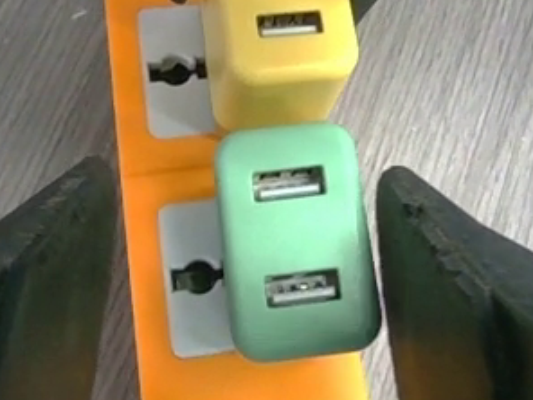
Q: Guess how far the green plug at x=303, y=292 is from the lens. Reply in plain English.
A: That's 12.9 centimetres.
Q: the green plug at x=303, y=292, width
Reply in plain English.
A: Roughly 2.5 centimetres.
Q: Estimate the camera's range to the yellow plug at x=281, y=35. Reply in plain English.
A: 14.6 centimetres.
Q: Please, the length of the green plug at x=303, y=292? Reply in plain English.
A: It comes to about 3.8 centimetres.
